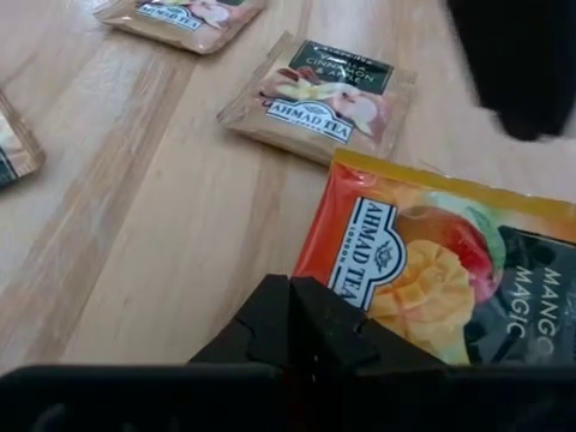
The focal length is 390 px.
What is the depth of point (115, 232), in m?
0.102
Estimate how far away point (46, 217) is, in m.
0.103
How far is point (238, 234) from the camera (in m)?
0.105
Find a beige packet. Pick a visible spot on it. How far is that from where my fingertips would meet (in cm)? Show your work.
Where the fingertips would meet: at (286, 284), depth ≈ 10.9 cm
Beige packet: at (323, 100), depth ≈ 13.7 cm
Ahead = object depth - fingertip depth = 13.7 - 10.9 = 2.8 cm
Right of the fingertips ≈ 1.6 cm
Down from the fingertips ≈ -6.0 cm
Total distance = √(ahead² + right² + down²) = √(2.8² + 1.6² + (-6.0)²) = 6.8 cm
